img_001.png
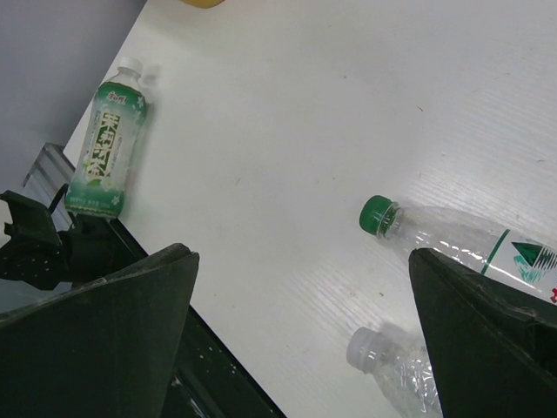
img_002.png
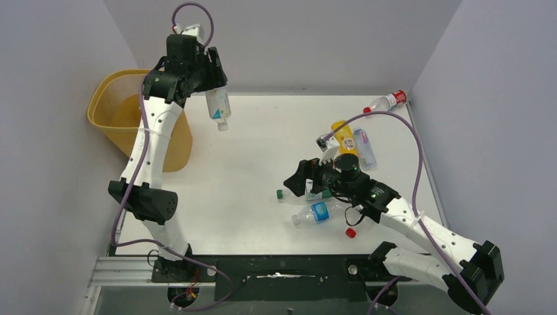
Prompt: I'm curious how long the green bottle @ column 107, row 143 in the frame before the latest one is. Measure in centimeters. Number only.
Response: 21.2

